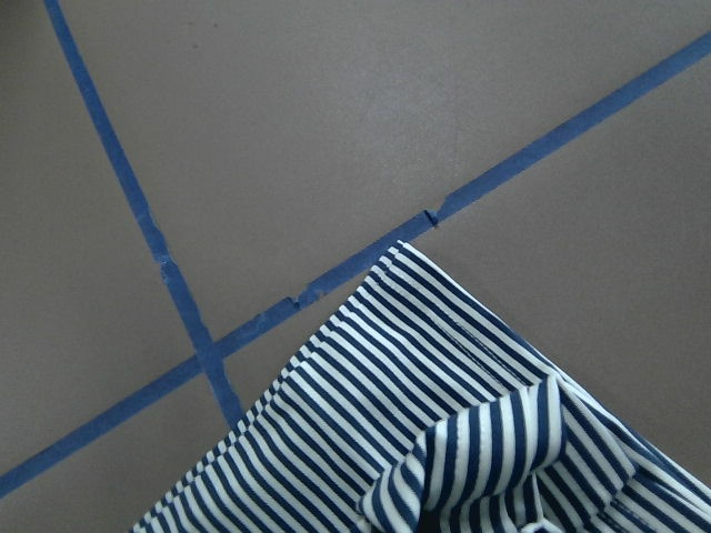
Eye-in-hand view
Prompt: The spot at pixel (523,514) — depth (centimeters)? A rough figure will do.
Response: 19 cm

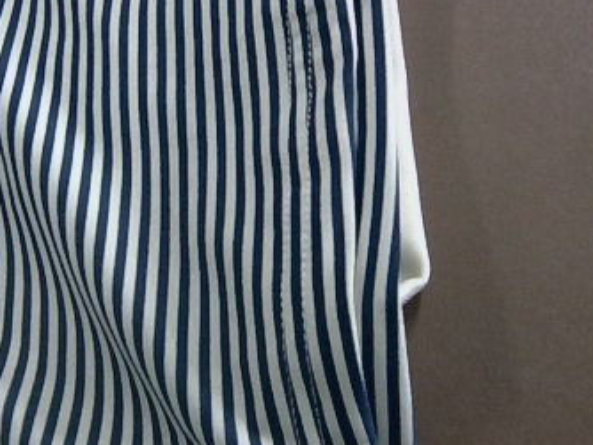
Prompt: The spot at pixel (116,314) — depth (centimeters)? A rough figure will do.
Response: 24 cm

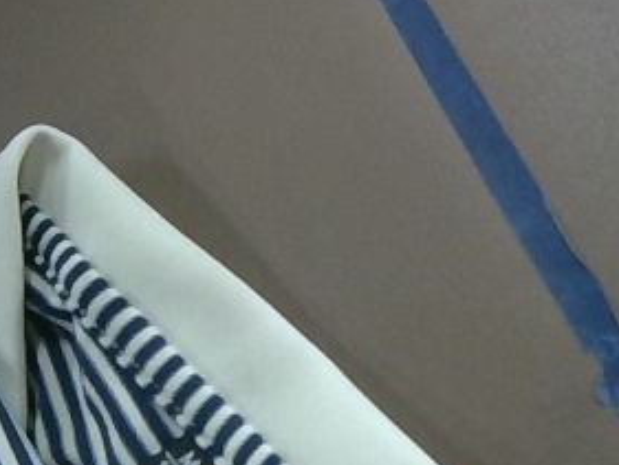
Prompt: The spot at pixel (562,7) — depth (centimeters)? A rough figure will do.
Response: 24 cm

